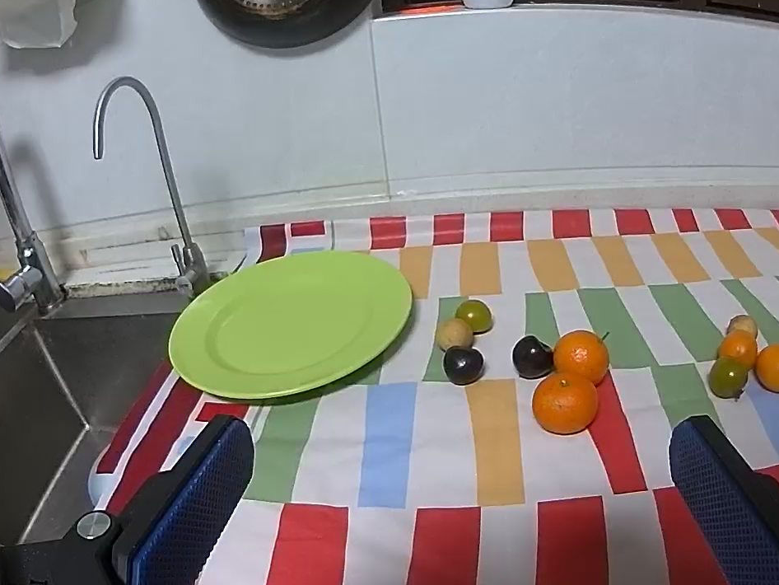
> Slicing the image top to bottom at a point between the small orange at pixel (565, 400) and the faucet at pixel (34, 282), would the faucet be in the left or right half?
left
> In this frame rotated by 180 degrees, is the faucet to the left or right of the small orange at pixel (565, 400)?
right
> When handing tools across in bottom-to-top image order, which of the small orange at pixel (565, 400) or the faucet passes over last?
the faucet
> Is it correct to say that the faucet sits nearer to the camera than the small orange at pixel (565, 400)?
no
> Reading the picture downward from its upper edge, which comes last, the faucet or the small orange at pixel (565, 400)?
the small orange
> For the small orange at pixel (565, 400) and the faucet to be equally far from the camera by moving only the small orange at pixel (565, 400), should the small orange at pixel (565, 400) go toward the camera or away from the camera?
away from the camera
